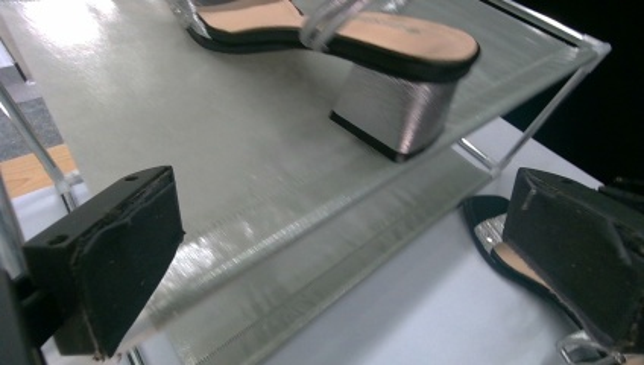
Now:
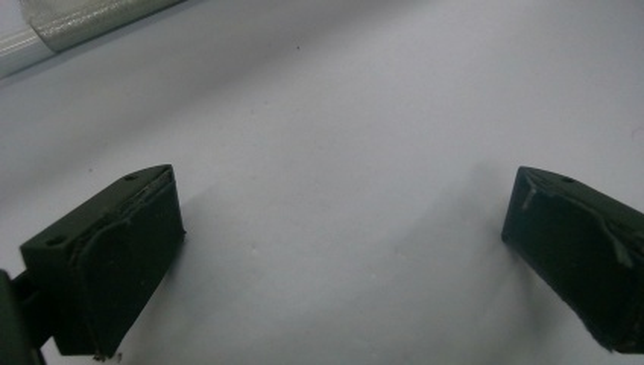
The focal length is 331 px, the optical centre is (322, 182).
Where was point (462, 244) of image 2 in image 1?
out of view
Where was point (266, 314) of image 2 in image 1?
out of view
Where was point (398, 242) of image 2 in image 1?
out of view
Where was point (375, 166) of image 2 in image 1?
out of view
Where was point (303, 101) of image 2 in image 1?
out of view
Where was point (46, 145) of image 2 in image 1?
out of view
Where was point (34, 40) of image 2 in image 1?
out of view
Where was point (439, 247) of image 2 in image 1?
out of view
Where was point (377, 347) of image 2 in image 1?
out of view
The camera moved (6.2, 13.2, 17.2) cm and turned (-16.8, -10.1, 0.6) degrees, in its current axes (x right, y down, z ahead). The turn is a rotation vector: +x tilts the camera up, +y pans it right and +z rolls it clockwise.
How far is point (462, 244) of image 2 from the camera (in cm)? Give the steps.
Match in image 1: out of view, so can't triangulate
Depth ≈ 9.8 cm
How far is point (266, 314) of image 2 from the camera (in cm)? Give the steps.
Match in image 1: out of view, so can't triangulate
Depth ≈ 8.9 cm
